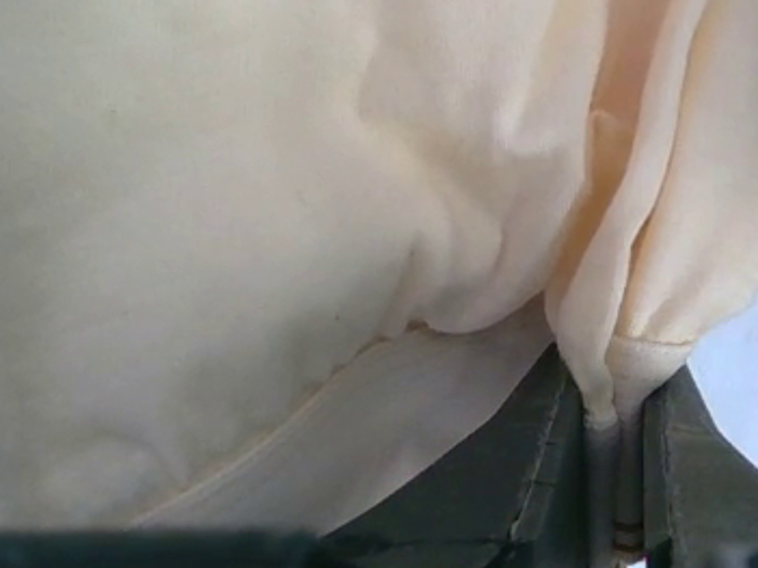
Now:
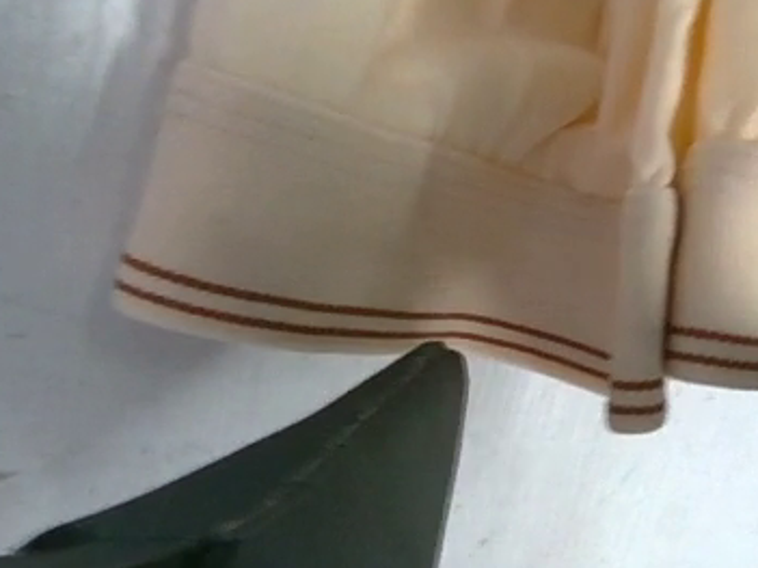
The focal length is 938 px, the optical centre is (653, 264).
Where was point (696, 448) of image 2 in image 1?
hidden
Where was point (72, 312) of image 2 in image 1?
out of view
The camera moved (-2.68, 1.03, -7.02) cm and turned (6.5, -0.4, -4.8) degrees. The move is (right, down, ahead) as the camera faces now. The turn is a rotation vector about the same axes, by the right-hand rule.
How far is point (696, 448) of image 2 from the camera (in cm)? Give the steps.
In image 1: hidden, so can't triangulate
Depth ~ 26.0 cm
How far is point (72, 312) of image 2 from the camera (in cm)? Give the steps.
In image 1: out of view, so can't triangulate
Depth ~ 13.4 cm
